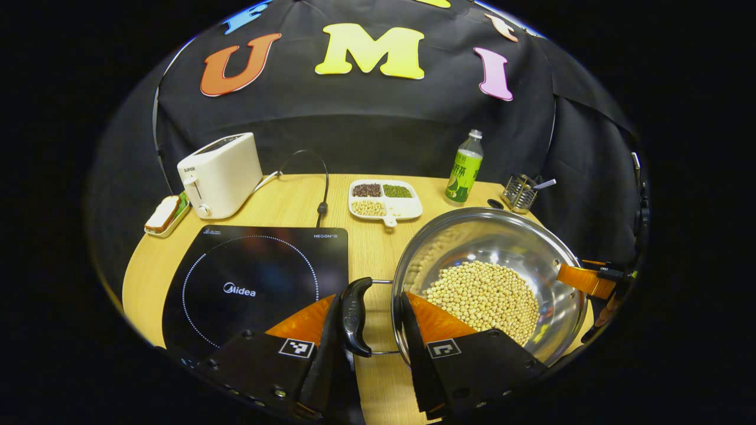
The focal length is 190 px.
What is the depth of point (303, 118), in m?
0.47
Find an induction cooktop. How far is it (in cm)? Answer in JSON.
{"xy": [256, 272], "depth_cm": 18.4}
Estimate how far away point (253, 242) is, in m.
0.23
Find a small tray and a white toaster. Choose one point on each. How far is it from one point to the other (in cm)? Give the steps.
Small tray: at (403, 207), depth ≈ 36.7 cm
White toaster: at (219, 172), depth ≈ 25.6 cm
Offset across the image ≈ 35.7 cm
Depth offset = 36.7 - 25.6 = 11.1 cm
Total distance = √(offset across the image² + depth offset²) = √(35.7² + 11.1²) = 37.4 cm
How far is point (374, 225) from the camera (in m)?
0.33
